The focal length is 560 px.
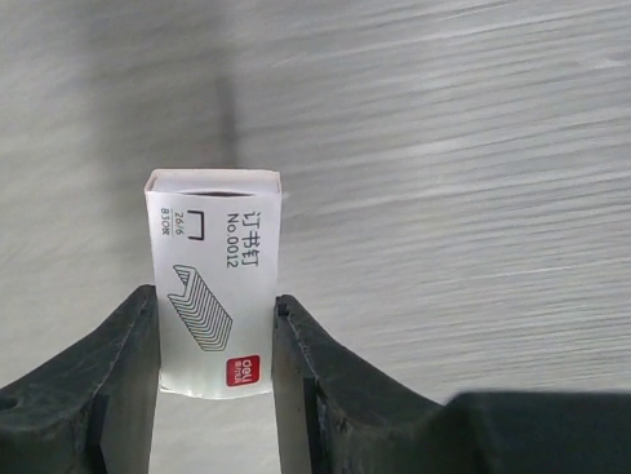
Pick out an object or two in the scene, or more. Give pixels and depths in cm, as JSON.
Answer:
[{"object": "small white staple box", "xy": [213, 237], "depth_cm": 12.0}]

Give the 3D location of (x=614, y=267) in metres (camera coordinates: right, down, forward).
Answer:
(0.094, 0.010, 0.194)

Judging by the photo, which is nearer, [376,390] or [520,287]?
[376,390]

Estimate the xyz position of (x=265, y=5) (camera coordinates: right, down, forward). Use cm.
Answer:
(-1.4, -6.1, 14.6)

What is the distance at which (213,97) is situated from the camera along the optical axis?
0.155 metres

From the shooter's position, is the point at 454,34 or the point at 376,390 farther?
the point at 454,34

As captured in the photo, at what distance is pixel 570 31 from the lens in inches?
6.26

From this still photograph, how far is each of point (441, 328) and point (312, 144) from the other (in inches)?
3.15

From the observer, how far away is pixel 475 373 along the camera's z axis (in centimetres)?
20.9

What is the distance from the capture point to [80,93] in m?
0.149

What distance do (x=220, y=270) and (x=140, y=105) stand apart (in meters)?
0.060

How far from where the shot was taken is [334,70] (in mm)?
156

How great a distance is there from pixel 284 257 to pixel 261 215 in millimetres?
61

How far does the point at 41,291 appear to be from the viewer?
176 millimetres

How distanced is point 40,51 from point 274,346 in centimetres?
10.2

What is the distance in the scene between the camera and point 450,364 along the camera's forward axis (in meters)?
0.206

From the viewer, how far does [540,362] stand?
209mm

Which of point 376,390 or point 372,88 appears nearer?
point 376,390
